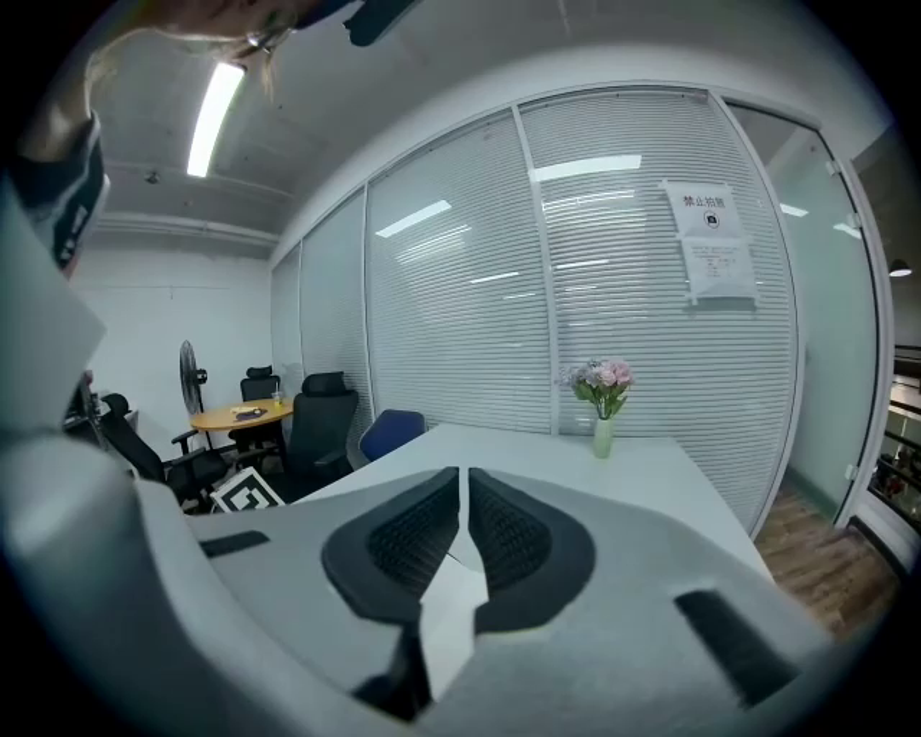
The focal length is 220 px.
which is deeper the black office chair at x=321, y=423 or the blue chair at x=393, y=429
The black office chair
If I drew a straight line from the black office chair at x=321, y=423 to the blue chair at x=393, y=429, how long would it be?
617 mm
